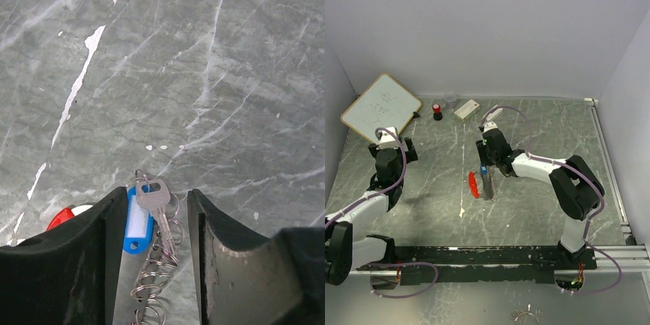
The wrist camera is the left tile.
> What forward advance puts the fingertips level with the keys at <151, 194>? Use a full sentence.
Along the tool axis, the keys at <151, 194> sits beyond the tool tip by 2 cm.
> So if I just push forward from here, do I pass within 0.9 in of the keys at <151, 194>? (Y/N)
N
